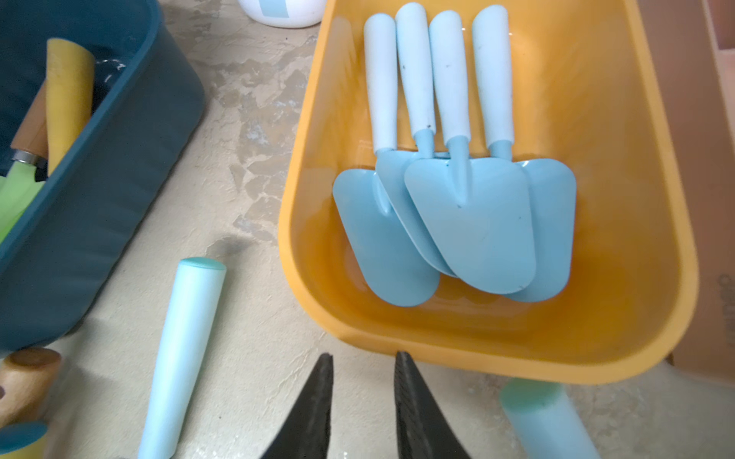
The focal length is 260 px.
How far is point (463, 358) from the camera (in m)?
0.094
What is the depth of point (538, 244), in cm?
14.2
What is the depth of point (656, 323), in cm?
9.5
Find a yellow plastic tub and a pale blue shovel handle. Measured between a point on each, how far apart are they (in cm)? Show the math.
Yellow plastic tub: pixel (595, 335), depth ~ 11.1 cm
Pale blue shovel handle: pixel (412, 23), depth ~ 19.1 cm
Difference across the image ~ 19.6 cm
Depth difference = 19.1 - 11.1 = 8.0 cm
Distance = sqrt(difference across the image**2 + depth difference**2) = sqrt(19.6**2 + 8.0**2) = 21.2 cm
